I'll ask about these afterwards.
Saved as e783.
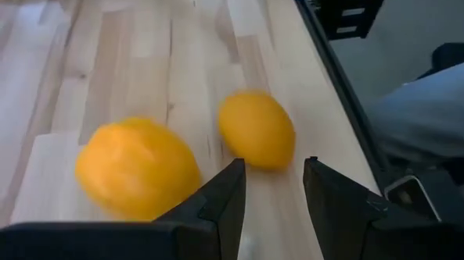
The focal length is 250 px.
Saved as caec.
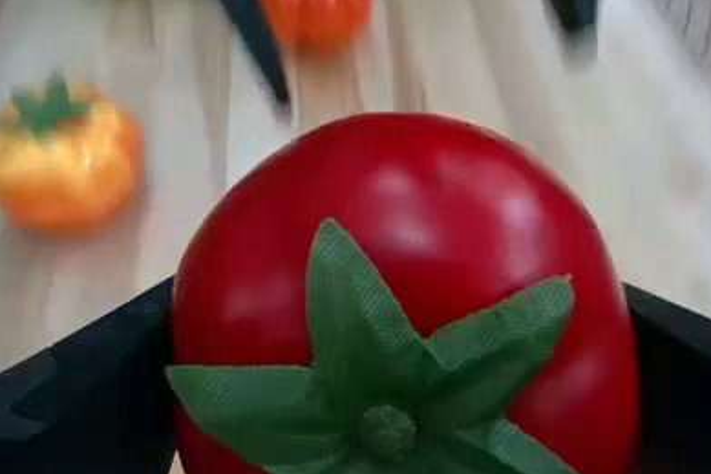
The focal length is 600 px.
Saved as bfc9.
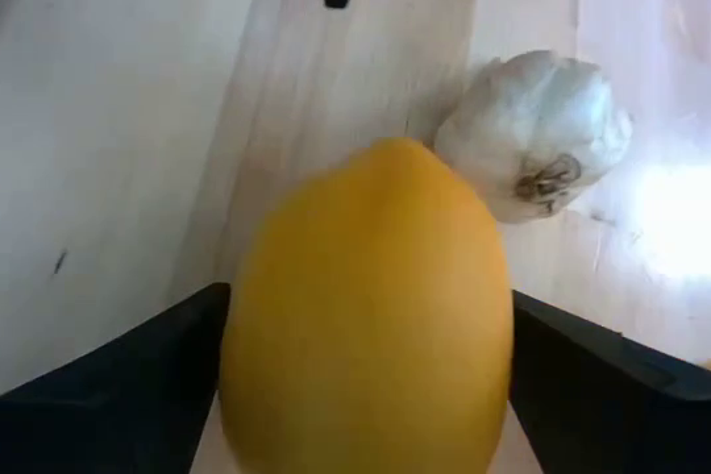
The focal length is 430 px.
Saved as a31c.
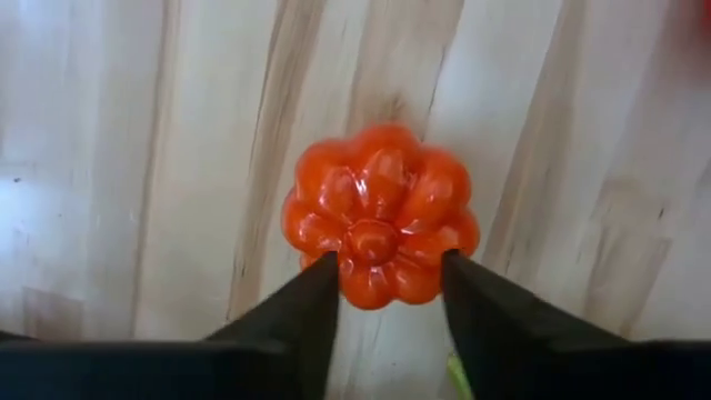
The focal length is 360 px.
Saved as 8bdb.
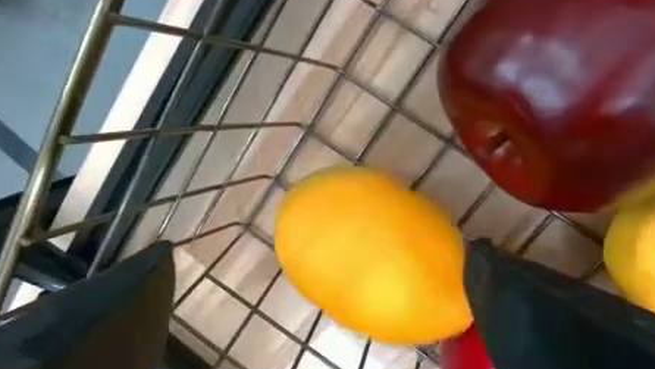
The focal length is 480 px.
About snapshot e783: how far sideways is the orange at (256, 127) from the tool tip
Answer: 0.8 centimeters left
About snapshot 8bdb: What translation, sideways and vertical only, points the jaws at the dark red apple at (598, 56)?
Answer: 6.6 centimeters right, 4.4 centimeters up
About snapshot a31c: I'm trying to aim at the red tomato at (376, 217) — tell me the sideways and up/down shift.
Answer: 0.3 centimeters left, 0.5 centimeters up
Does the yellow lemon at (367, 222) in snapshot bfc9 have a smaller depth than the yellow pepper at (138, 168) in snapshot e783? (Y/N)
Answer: Y
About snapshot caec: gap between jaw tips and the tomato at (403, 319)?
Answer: about 4.4 centimeters
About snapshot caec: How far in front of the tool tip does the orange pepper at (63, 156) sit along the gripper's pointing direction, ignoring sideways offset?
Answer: about 18.1 centimeters
